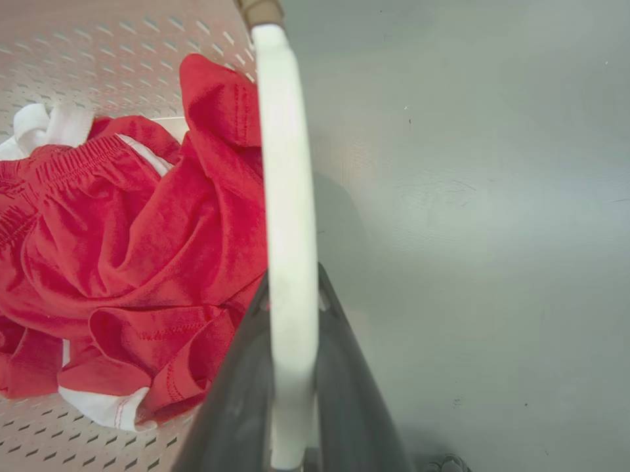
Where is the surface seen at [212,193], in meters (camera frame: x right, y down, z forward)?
(-0.053, -0.022, 0.169)

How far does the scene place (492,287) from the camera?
0.36 meters

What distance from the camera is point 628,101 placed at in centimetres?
31.8

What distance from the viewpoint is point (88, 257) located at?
16.8cm

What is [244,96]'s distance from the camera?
0.15m

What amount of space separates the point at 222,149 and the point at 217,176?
0.040ft

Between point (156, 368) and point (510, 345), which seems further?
point (510, 345)

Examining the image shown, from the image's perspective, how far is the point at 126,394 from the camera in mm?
159

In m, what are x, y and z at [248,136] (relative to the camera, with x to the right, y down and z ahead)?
(-0.031, -0.046, 0.153)

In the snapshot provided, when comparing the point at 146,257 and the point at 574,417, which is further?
the point at 574,417

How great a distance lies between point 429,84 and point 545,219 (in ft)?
0.62

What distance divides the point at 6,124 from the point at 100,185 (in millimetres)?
103

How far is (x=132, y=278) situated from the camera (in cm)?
15.6

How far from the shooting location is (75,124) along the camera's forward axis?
204 mm

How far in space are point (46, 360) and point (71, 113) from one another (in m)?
0.16

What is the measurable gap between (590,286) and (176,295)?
0.41 meters

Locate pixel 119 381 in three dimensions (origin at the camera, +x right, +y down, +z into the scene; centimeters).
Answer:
(-10.3, 7.6, 16.0)

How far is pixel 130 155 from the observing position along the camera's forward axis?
0.18m

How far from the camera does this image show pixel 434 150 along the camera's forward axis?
0.36 m

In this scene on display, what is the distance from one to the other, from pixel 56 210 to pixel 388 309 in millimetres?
321
